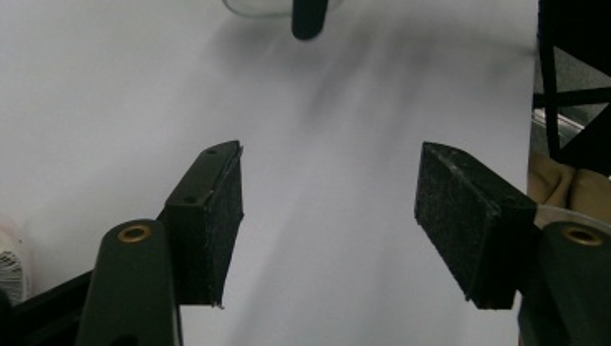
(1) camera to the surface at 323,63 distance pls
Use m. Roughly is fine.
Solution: Roughly 0.26 meters from the viewpoint.
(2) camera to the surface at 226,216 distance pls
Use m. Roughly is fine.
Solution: Roughly 0.09 meters from the viewpoint.
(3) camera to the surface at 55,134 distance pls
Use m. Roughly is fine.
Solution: Roughly 0.19 meters from the viewpoint.
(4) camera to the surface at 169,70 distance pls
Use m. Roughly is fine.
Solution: Roughly 0.23 meters from the viewpoint.
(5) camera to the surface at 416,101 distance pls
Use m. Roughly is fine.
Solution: Roughly 0.27 meters from the viewpoint.
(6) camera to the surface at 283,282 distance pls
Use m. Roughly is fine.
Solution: Roughly 0.19 meters from the viewpoint.
